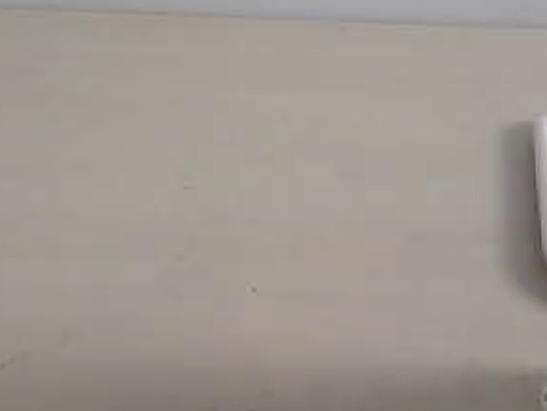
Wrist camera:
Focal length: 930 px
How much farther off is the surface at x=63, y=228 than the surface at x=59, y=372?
7.6 centimeters
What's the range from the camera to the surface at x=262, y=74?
58.5 centimeters
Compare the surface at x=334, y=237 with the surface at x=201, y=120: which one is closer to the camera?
the surface at x=334, y=237
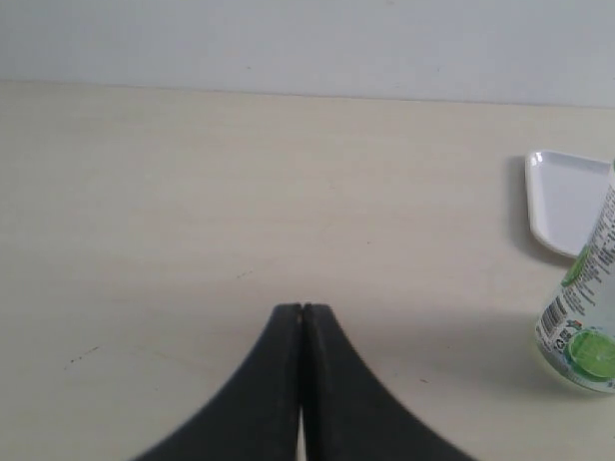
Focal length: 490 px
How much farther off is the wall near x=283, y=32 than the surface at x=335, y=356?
51.6 centimeters
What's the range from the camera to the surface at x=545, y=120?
64.5 centimeters
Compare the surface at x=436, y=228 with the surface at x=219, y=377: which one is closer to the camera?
the surface at x=219, y=377
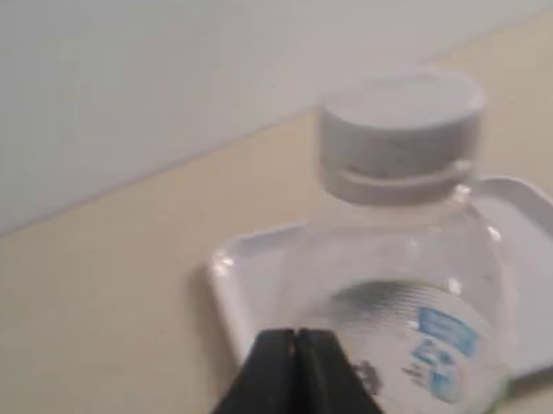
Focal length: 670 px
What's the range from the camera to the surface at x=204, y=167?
61.5 centimeters
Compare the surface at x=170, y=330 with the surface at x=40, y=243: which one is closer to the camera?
the surface at x=170, y=330
